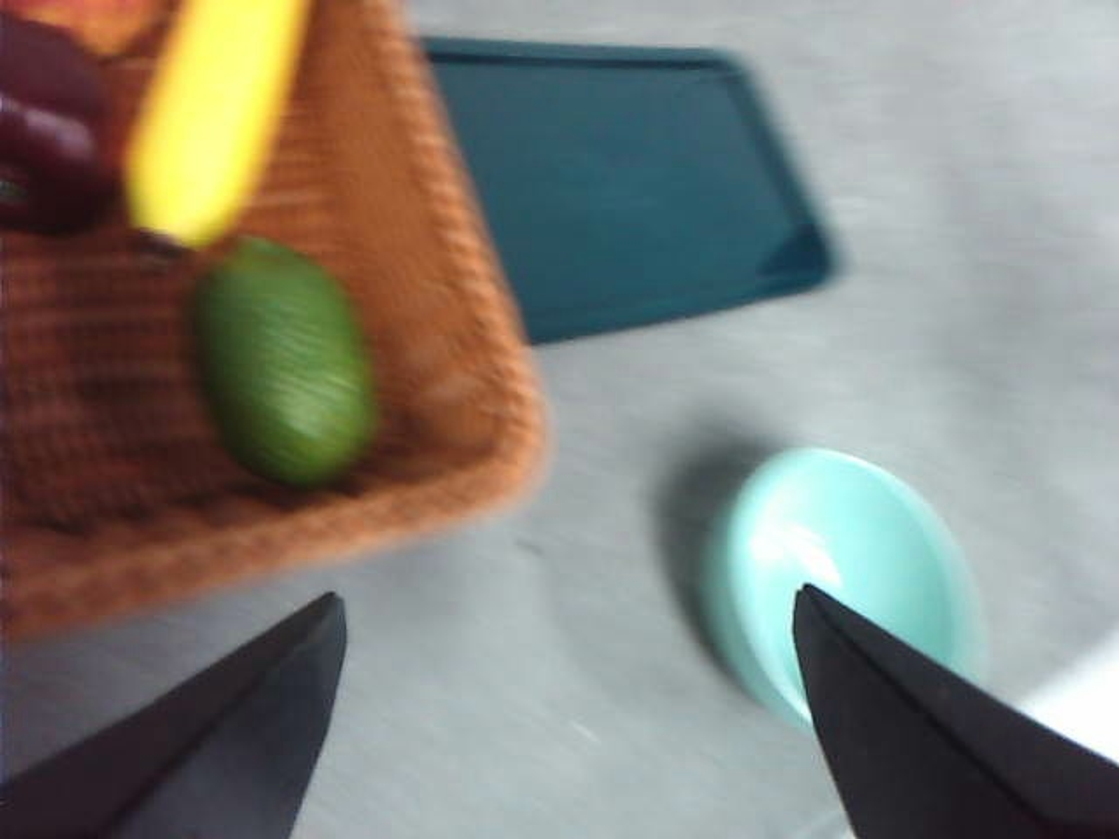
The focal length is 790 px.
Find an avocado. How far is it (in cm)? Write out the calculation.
Pixel: (284, 362)
Edge pixels: (242, 237), (324, 485)
Size in pixels = √((324 - 242)² + (485 - 237)²) = 261 px
True size ≈ 9.0 cm
Distance = focal length · true size / size in pixels = 790 · 9.0 / 261 = 27.2 cm
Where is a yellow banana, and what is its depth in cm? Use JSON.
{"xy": [207, 109], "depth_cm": 28.0}
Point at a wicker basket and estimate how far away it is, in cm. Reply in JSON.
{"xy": [457, 334], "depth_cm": 29.5}
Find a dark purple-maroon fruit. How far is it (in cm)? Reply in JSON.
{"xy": [51, 131], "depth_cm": 24.2}
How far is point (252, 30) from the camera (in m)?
0.294
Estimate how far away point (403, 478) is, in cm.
27.1
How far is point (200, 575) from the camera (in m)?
0.225
